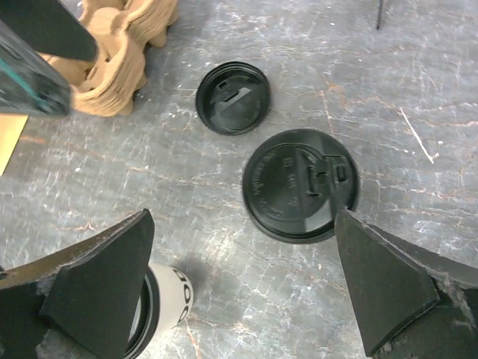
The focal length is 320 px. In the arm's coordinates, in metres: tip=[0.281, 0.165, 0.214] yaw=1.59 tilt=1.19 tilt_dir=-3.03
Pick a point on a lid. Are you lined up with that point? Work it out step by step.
Lid: pixel (300, 179)
Spot straight below the gripper: (274, 240)
Gap right in the picture ≈ 0.022 m
Gap up in the picture ≈ 0.043 m
Picture right, in the arm's axes = (cos(yaw), sin(yaw)) = (cos(1.59), sin(1.59)) = (-0.019, 1.000)
Picture up, in the arm's axes = (-sin(yaw), cos(yaw)) = (-1.000, -0.019)
Move = gap right × picture right + gap up × picture up = 0.022 × (-0.019, 1.000) + 0.043 × (-1.000, -0.019) = (-0.043, 0.021) m
Goal = tip + move = (0.281, 0.165) + (-0.043, 0.021) = (0.238, 0.186) m
Length of the move = √((-0.043)² + 0.021²) = 0.048 m
Lined up (within 0.02 m)? 0.048 ≥ 0.02, so no
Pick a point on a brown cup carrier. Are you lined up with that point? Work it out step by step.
Brown cup carrier: pixel (126, 25)
Spot straight below the gripper: (274, 240)
Gap right in the picture ≈ -0.172 m
Gap up in the picture ≈ 0.256 m
Picture right, in the arm's axes = (cos(yaw), sin(yaw)) = (cos(1.59), sin(1.59)) = (-0.019, 1.000)
Picture up, in the arm's axes = (-sin(yaw), cos(yaw)) = (-1.000, -0.019)
Move = gap right × picture right + gap up × picture up = -0.172 × (-0.019, 1.000) + 0.256 × (-1.000, -0.019) = (-0.253, -0.177) m
Goal = tip + move = (0.281, 0.165) + (-0.253, -0.177) = (0.028, -0.012) m
Length of the move = √((-0.253)² + (-0.177)²) = 0.309 m
Lined up (within 0.02 m)? 0.309 ≥ 0.02, so no
